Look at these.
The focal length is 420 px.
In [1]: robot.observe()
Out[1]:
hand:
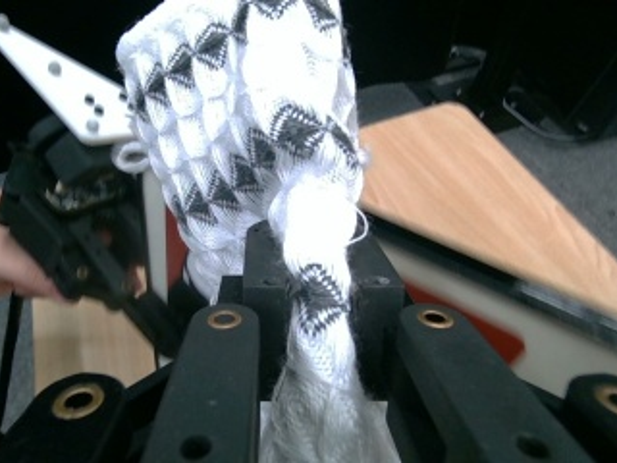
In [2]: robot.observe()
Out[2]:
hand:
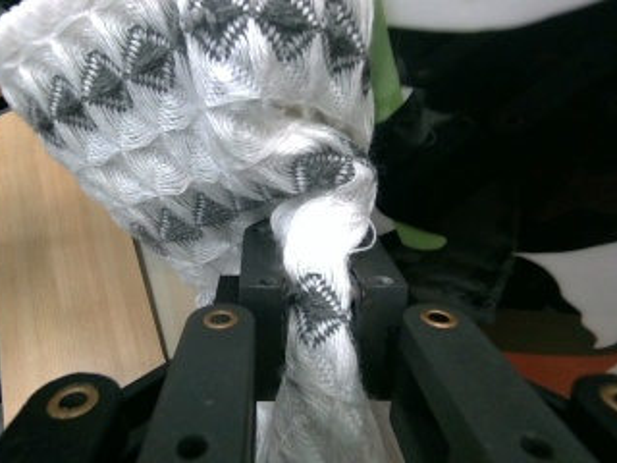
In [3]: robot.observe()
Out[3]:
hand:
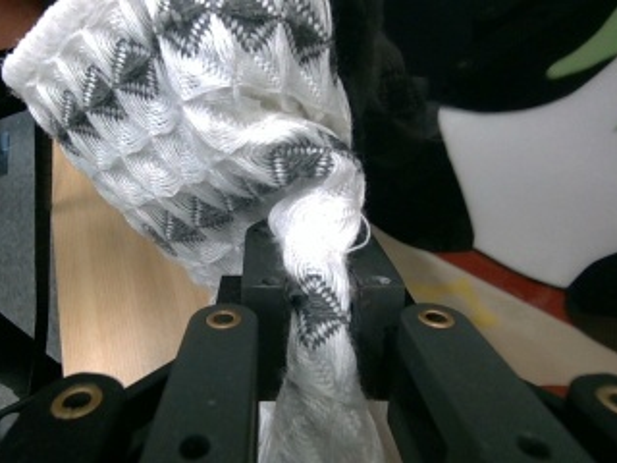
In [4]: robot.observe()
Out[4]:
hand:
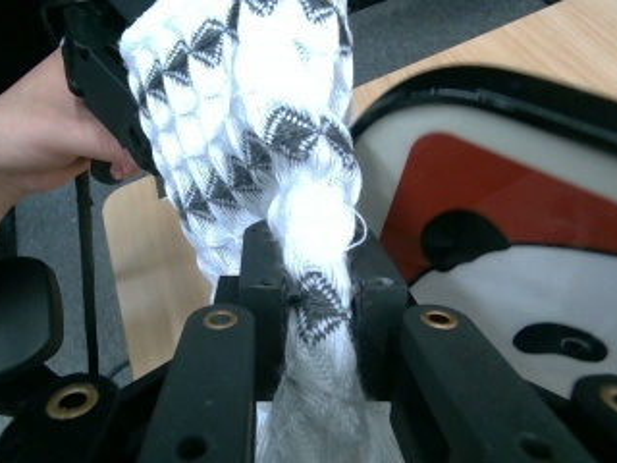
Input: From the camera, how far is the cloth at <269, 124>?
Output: roughly 0.082 meters
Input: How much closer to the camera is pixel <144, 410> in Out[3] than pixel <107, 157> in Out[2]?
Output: 0.026 meters
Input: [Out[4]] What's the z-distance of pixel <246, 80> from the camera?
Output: roughly 0.083 meters
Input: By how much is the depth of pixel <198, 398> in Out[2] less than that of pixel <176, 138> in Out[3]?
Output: 0.036 meters
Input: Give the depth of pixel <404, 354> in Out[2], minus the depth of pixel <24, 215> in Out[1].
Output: -0.122 meters
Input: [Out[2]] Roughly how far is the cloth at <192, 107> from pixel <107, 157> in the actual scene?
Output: roughly 0.024 meters
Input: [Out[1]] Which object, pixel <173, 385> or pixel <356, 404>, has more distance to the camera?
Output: pixel <356, 404>
